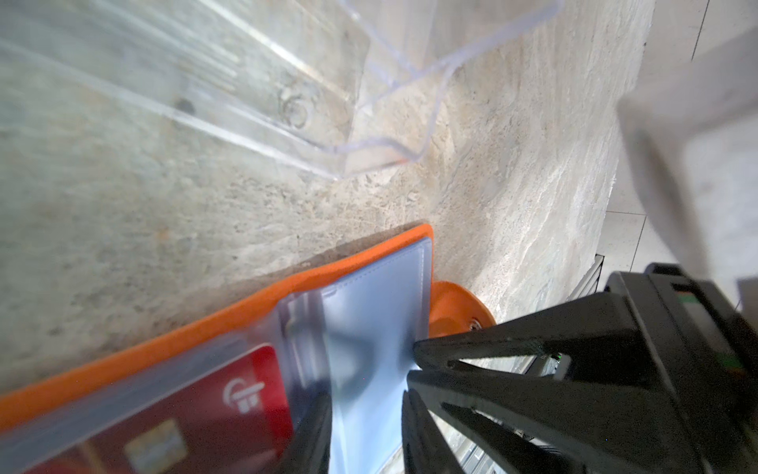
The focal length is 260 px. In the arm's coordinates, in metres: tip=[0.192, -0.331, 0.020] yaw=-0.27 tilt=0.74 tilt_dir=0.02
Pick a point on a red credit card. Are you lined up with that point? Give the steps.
Red credit card: pixel (205, 410)
Where the gripper would land if lowered vertically: (344, 388)
Offset right in the picture ≈ -0.044 m
Offset up in the picture ≈ 0.020 m (measured parallel to the ground, though from here the point appears below the landing spot)
Picture right, in the arm's axes = (cos(yaw), sin(yaw)) = (cos(-0.27), sin(-0.27)) = (0.964, -0.267)
Picture up, in the arm's axes = (-sin(yaw), cos(yaw)) = (0.267, 0.964)
Move = offset right × picture right + offset up × picture up = -0.044 × (0.964, -0.267) + 0.020 × (0.267, 0.964) = (-0.037, 0.031) m
Target = tip + move = (0.192, -0.331) + (-0.037, 0.031) = (0.155, -0.300) m
Distance to move = √((-0.037)² + 0.031²) = 0.048 m
Lined up (within 0.02 m)? 0.048 ≥ 0.02, so no
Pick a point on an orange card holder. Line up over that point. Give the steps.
Orange card holder: pixel (246, 312)
Where the gripper would land if lowered vertically: (344, 388)
Offset right in the picture ≈ -0.031 m
Offset up in the picture ≈ 0.040 m
Picture right, in the arm's axes = (cos(yaw), sin(yaw)) = (cos(-0.27), sin(-0.27)) = (0.964, -0.267)
Picture up, in the arm's axes = (-sin(yaw), cos(yaw)) = (0.267, 0.964)
Move = offset right × picture right + offset up × picture up = -0.031 × (0.964, -0.267) + 0.040 × (0.267, 0.964) = (-0.019, 0.047) m
Target = tip + move = (0.192, -0.331) + (-0.019, 0.047) = (0.173, -0.284) m
Distance to move = √((-0.019)² + 0.047²) = 0.051 m
Lined up to begin with (within 0.02 m)? 0.051 ≥ 0.02, so no
